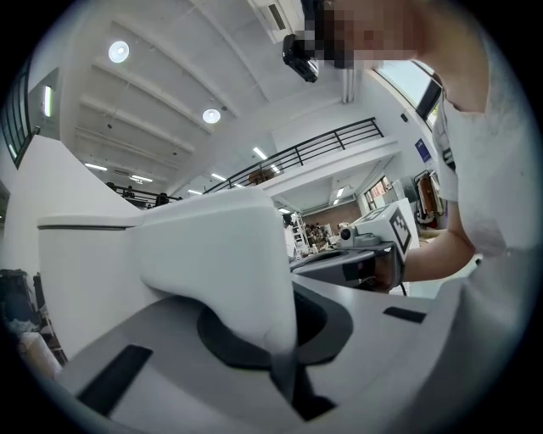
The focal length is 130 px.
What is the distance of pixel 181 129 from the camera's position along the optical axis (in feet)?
12.97

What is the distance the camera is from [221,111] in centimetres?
386.8

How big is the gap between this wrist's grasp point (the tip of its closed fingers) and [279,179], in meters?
3.41

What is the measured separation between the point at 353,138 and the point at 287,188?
243.7 centimetres

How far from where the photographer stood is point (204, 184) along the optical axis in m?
7.05

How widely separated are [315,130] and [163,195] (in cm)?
578.9

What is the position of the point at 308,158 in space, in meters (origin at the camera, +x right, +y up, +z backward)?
(1.061, 1.641, -3.394)

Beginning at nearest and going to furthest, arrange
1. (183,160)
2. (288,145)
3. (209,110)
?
(209,110)
(288,145)
(183,160)

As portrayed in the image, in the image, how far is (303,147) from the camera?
349.5 cm

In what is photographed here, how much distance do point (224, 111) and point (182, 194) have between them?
584.6cm

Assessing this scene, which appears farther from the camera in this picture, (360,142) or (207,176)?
(207,176)

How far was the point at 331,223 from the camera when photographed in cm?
726.0

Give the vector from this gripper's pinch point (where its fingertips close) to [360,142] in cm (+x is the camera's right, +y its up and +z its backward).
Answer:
(248.9, 209.8, -277.3)

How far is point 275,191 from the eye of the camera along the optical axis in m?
3.44

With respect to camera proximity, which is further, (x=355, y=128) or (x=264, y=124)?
(x=264, y=124)

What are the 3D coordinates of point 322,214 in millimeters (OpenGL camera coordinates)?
(3156, 35, -7499)

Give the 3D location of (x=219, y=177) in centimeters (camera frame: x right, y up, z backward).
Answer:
(-294.8, 216.2, -683.8)

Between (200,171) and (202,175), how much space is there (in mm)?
1019

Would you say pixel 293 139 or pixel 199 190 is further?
pixel 199 190

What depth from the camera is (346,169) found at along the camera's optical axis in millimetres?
2805

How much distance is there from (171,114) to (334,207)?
9034mm

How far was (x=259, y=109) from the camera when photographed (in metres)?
4.01

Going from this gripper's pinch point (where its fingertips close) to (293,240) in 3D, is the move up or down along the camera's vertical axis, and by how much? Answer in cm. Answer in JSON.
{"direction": "down", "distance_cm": 38.0}

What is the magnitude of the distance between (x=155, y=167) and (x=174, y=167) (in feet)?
3.18

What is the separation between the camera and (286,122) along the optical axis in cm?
384.3

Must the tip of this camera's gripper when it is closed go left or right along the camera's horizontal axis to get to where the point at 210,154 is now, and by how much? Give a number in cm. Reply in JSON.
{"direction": "left", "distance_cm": 266.1}

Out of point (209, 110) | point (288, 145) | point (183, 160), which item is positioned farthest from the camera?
point (183, 160)
